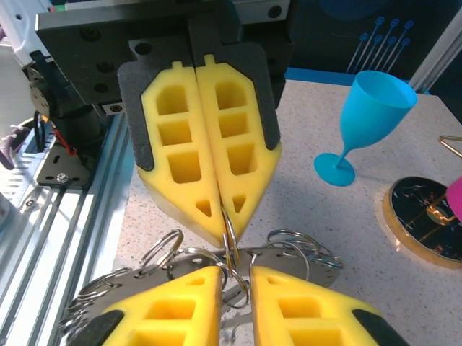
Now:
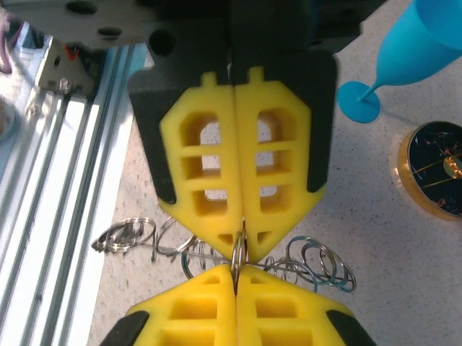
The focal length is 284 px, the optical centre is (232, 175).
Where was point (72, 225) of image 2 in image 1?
[59, 319]
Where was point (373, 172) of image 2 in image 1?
[365, 229]
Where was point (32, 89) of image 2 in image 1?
[30, 185]
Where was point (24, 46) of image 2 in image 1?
[26, 152]
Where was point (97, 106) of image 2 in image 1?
[91, 195]
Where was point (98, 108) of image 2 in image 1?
[92, 197]
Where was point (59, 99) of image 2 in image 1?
[55, 192]
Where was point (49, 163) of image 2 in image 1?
[39, 252]
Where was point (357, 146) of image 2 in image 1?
[343, 207]
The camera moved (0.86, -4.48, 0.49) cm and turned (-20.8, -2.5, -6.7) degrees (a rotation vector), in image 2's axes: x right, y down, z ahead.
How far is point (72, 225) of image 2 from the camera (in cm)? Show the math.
Same point in image 1: (59, 319)
Lens distortion: small
Corrected for the turn = (59, 319) rotated by (20.8, 2.5, 6.7) degrees = (82, 186)
Disparity in y = 186 − 225 = -39 px
Pixels from centre = 186 − 175 = 11 px
Depth = (focal length × move down − pixels from centre × move ahead) / disparity = (284 × (-4.48) − 11 × 0.49) / (-39) = (-1272.32 − 5.39) / (-39) = -1277.71 / (-39) = 32.8 cm
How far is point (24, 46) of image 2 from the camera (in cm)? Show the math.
Same point in image 1: (26, 152)
Lens distortion: small
Corrected for the turn = (26, 152) rotated by (20.8, 2.5, 6.7) degrees = (32, 16)
Disparity in y = 16 − 46 = -30 px
Pixels from centre = 16 − 175 = -159 px
Depth = (focal length × move down − pixels from centre × move ahead) / disparity = (284 × (-4.48) − (-159) × 0.49) / (-30) = (-1272.32 − (-77.91)) / (-30) = -1194.41 / (-30) = 39.8 cm
